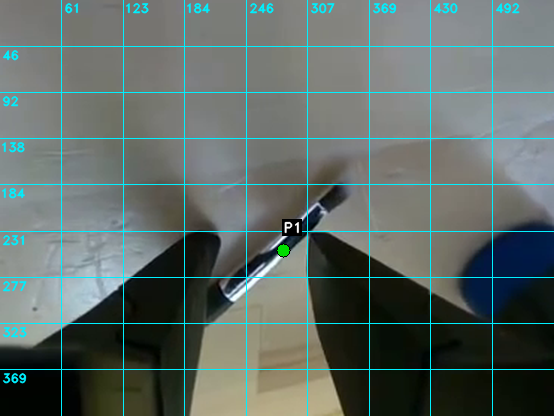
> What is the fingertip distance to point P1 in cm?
0.5 centimeters
